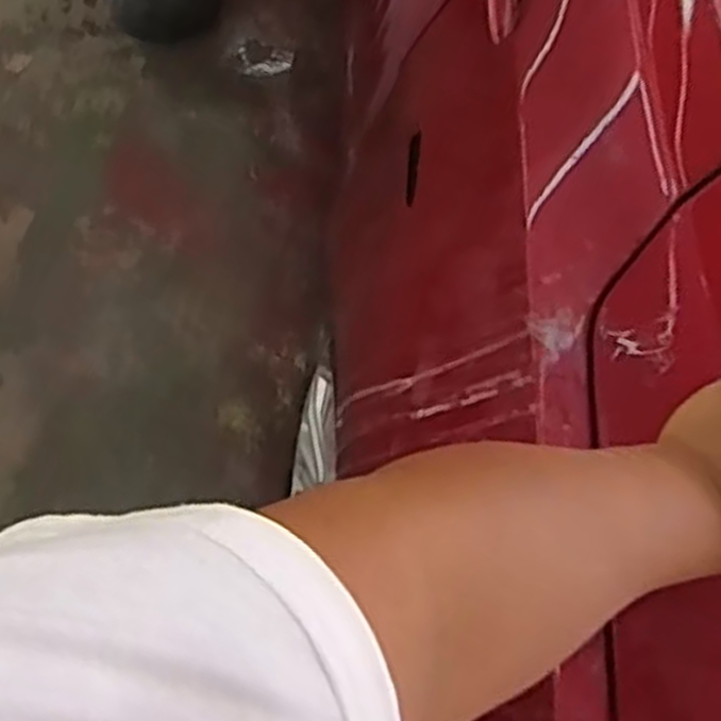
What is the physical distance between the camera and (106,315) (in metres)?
1.492

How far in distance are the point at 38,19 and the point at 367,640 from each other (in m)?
1.771

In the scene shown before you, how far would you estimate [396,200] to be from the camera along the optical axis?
77.4cm

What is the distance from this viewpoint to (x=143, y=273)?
151.3 cm

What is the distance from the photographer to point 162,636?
204 mm

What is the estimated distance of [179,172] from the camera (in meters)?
1.581

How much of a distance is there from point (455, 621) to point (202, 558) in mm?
91

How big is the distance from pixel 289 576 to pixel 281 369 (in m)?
1.285

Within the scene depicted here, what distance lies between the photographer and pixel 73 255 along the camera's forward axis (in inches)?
58.45

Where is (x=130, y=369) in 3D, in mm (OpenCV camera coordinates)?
(-429, 16, 1496)

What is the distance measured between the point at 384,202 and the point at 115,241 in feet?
2.827

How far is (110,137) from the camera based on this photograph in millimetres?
1580

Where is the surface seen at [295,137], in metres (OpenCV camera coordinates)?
(-0.137, -0.467, 1.662)

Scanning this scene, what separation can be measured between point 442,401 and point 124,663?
0.479 metres

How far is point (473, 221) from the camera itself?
650 millimetres

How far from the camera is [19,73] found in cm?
158.0

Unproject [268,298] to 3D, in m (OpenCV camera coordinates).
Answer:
(-0.177, -0.120, 1.532)
